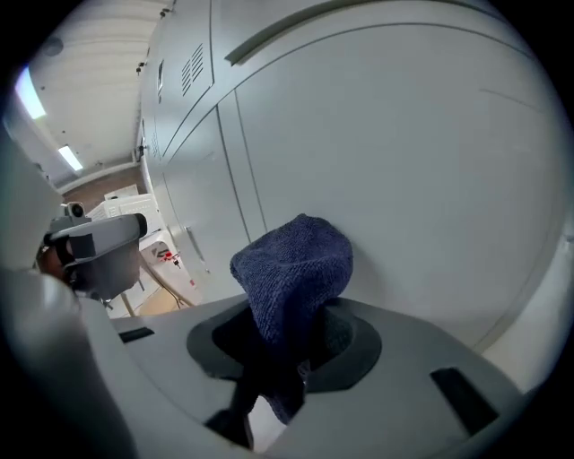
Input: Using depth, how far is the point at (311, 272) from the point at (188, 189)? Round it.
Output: ~0.24 m
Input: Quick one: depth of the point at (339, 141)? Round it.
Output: Around 0.07 m.
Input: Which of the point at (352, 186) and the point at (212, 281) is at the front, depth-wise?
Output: The point at (352, 186), by the look of it.
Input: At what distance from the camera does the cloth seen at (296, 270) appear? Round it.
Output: 0.07 m from the camera.
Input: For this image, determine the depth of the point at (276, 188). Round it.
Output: Maybe 0.11 m.
